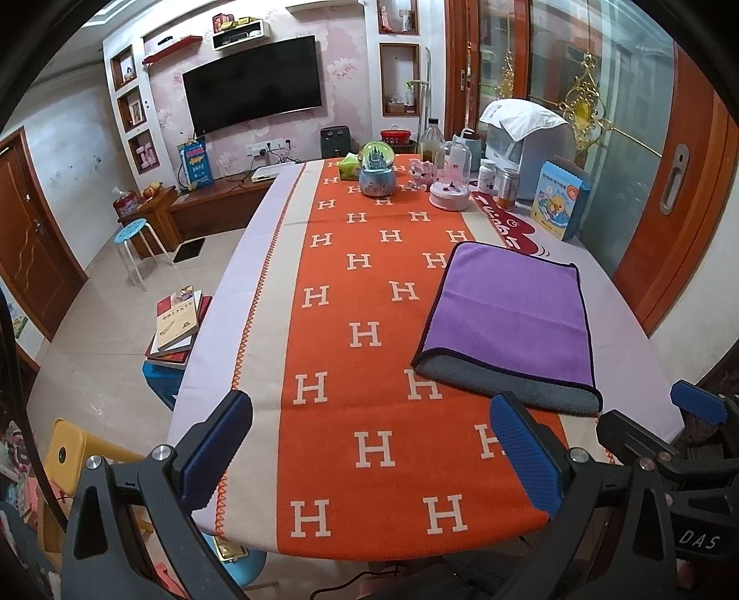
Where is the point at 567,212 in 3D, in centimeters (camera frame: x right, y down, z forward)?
(49.2, -24.6, 54.2)

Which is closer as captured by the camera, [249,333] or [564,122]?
[249,333]

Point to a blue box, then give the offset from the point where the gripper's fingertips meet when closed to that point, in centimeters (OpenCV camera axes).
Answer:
(559, 201), offset (47.8, -31.3, 42.2)

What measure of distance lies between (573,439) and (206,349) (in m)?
0.586

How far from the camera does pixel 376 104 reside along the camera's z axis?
1.751m

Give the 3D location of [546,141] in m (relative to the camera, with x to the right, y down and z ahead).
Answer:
(0.490, -0.468, 0.560)

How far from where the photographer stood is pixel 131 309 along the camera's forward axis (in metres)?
1.610

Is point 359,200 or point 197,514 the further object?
point 359,200

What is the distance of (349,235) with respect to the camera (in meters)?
0.615

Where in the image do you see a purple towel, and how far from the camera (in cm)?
[512, 314], 43.7 cm

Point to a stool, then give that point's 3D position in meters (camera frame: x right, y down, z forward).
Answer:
(131, 231), at (-1.765, -0.606, 1.505)

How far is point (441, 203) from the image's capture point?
675 mm

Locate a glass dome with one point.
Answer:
[450, 182]

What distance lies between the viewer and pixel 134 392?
1.169m

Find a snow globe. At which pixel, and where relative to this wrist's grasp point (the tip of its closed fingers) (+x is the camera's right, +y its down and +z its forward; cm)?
[376, 168], offset (2.4, -42.1, 56.5)

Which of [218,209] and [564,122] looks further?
[218,209]

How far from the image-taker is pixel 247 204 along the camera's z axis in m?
1.997

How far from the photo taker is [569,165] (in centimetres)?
49.4

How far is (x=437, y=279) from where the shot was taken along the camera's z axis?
20.04 inches

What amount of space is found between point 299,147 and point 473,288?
2.203 m

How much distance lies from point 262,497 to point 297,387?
0.160 metres

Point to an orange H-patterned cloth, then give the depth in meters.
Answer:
[365, 332], 0.435 meters

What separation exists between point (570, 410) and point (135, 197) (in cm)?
299.8
